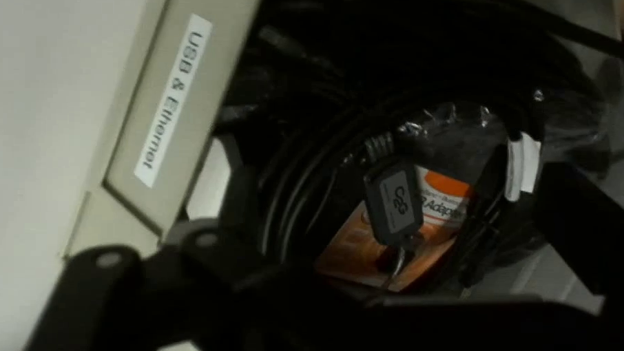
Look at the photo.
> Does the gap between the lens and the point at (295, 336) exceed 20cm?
No
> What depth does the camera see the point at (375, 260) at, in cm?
~29.2cm
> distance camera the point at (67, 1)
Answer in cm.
~20.5cm
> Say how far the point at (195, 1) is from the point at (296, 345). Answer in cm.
~14.5cm
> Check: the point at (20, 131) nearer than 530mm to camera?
Yes
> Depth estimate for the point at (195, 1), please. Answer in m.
~0.188m
